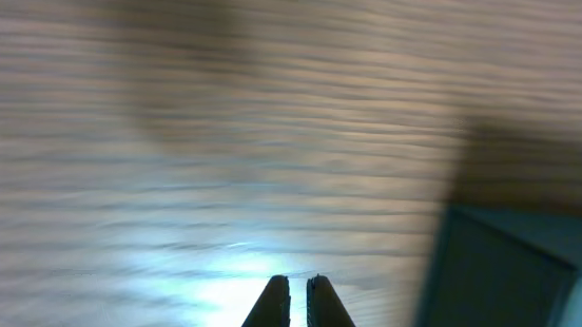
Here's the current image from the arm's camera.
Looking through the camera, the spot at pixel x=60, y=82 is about 145 millimeters away.
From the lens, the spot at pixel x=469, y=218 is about 189 millimeters away.
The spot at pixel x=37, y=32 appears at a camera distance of 140 millimeters.
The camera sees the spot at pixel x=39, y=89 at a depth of 144 millimeters.
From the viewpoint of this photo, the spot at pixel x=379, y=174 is 190 millimeters away.
